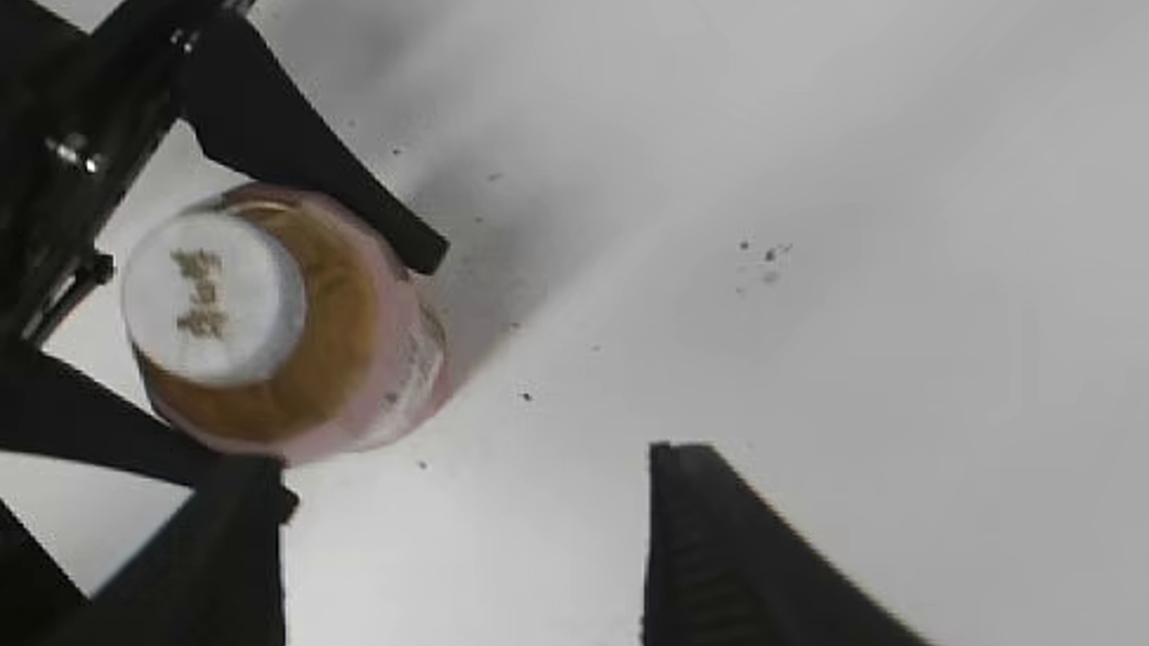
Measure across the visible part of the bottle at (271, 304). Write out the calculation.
Real span ~ 5.9 cm
Edge pixels: (226, 191), (332, 456)
Span in pixels = sqrt((332 - 226)**2 + (456 - 191)**2) = 285 px
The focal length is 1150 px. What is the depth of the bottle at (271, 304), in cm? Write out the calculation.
Distance from the camera = focal length * real span / span in pixels = 1150 * 5.9 / 285 = 23.8 cm
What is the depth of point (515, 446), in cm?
40.4
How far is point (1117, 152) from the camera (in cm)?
40.1
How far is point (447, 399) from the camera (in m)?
0.41
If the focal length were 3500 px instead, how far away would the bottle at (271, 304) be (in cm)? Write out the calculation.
Distance from the camera = focal length * real span / span in pixels = 3500 * 5.9 / 285 = 72.5 cm
